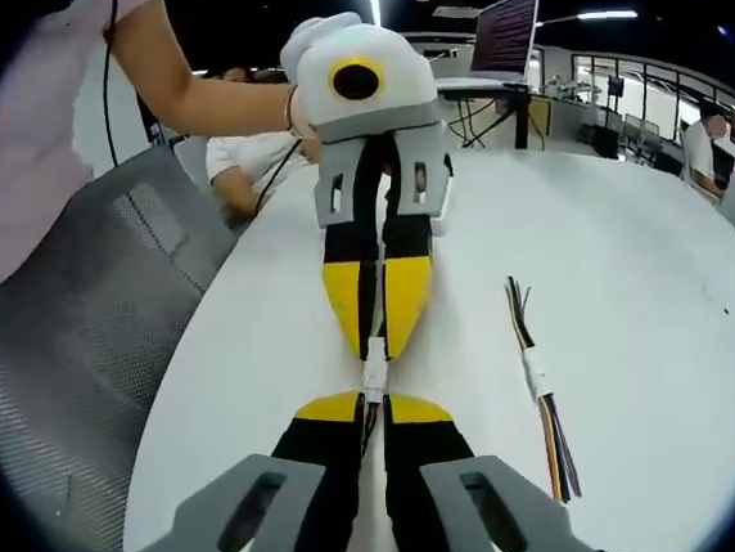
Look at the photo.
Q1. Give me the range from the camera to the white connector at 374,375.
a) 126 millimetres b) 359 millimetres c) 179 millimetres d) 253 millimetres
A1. a

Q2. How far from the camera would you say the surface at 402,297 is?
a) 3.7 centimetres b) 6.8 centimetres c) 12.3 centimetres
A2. c

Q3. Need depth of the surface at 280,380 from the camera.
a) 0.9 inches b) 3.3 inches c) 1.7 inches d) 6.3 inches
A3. d

